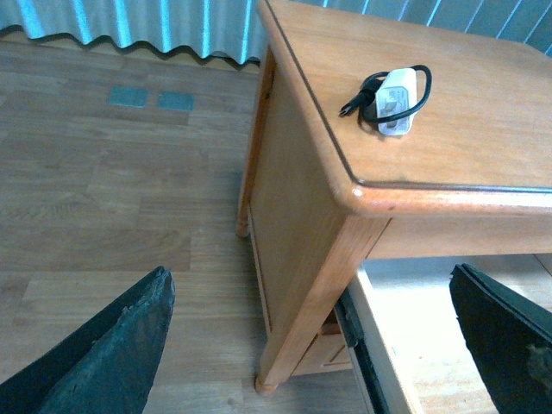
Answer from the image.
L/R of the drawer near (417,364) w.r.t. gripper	right
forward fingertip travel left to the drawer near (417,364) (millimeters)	157
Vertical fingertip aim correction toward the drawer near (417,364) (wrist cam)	down
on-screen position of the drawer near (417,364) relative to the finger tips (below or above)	below
